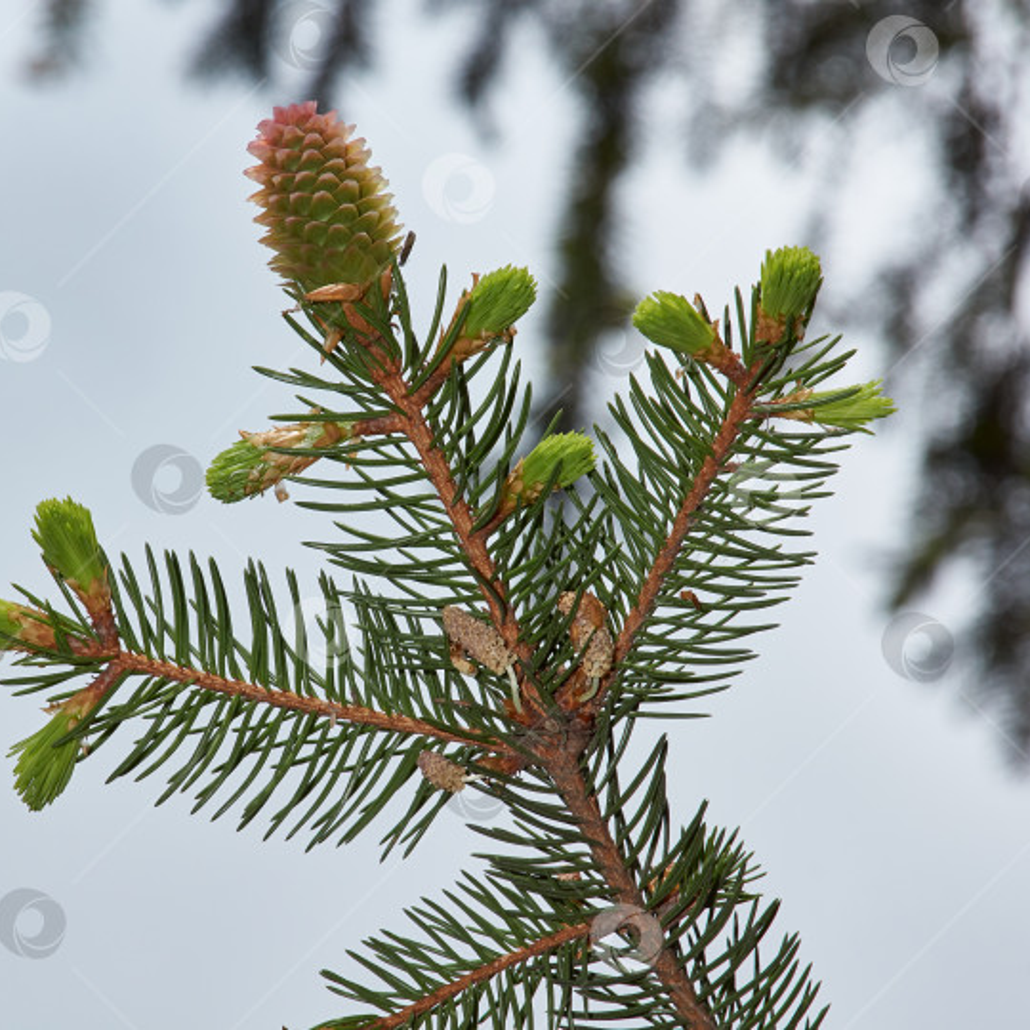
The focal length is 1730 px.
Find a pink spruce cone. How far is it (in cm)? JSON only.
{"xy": [321, 199], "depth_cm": 27.1}
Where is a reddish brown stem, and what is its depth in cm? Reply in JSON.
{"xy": [290, 699], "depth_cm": 29.9}
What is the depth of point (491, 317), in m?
0.284
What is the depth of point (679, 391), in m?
0.303
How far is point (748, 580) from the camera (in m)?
0.306
